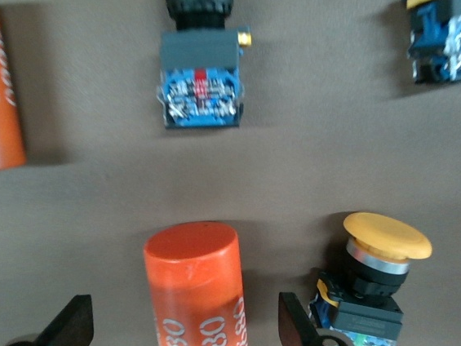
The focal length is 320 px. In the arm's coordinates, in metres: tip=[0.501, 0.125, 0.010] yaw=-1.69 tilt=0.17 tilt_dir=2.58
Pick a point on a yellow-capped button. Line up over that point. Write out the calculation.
Yellow-capped button: pixel (376, 277)
Spot straight below the gripper: (187, 301)
Error right in the picture ≈ 0.090 m
Error up in the picture ≈ 0.019 m
Picture right, in the arm's axes = (cos(yaw), sin(yaw)) = (cos(-1.69), sin(-1.69)) = (-0.119, -0.993)
Picture up, in the arm's axes = (-sin(yaw), cos(yaw)) = (0.993, -0.119)
Move = error right × picture right + error up × picture up = 0.090 × (-0.119, -0.993) + 0.019 × (0.993, -0.119) = (0.008, -0.092) m
Goal = tip + move = (0.501, 0.125) + (0.008, -0.092) = (0.509, 0.033) m
Length of the move = √(0.008² + (-0.092)²) = 0.092 m
Lined up already (within 0.02 m)? 0.092 ≥ 0.02, so no
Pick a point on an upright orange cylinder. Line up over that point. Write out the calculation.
Upright orange cylinder: pixel (195, 292)
Spot straight below the gripper: (187, 301)
Error right in the picture ≈ 0.008 m
Error up in the picture ≈ 0.019 m
Picture right, in the arm's axes = (cos(yaw), sin(yaw)) = (cos(-1.69), sin(-1.69)) = (-0.119, -0.993)
Picture up, in the arm's axes = (-sin(yaw), cos(yaw)) = (0.993, -0.119)
Move = error right × picture right + error up × picture up = 0.008 × (-0.119, -0.993) + 0.019 × (0.993, -0.119) = (0.018, -0.010) m
Goal = tip + move = (0.501, 0.125) + (0.018, -0.010) = (0.519, 0.115) m
Length of the move = √(0.018² + (-0.010)²) = 0.021 m
Lined up already (within 0.02 m)? 0.021 ≥ 0.02, so no
